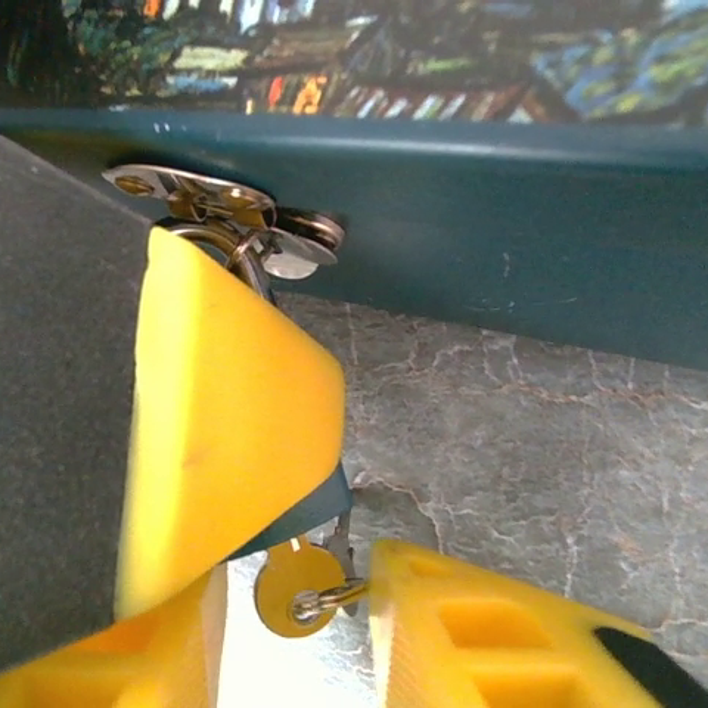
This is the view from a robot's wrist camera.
### For a loop over y counting up from 0 in top-left-origin pixel coordinates, which is reached first, the padlock seen at <316, 509> or the silvery hasp seen at <213, 195>?
the silvery hasp

### Trimming the image upward from its lower edge, which of the padlock seen at <316, 509> or the silvery hasp seen at <213, 195> is the last to be trimmed off?
the silvery hasp

### Would the silvery hasp seen at <213, 195> be on the right or left hand side of a person facing the camera head-on?
right

